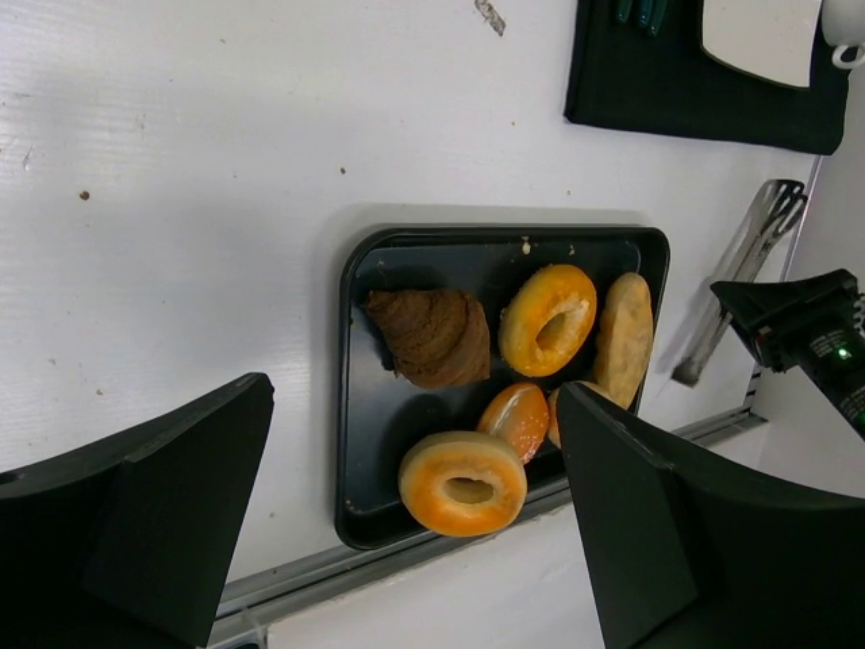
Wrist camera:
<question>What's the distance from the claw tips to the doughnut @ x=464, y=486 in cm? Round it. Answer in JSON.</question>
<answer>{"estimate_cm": 28}</answer>
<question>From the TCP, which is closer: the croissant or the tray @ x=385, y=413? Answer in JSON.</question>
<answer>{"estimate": "croissant"}</answer>
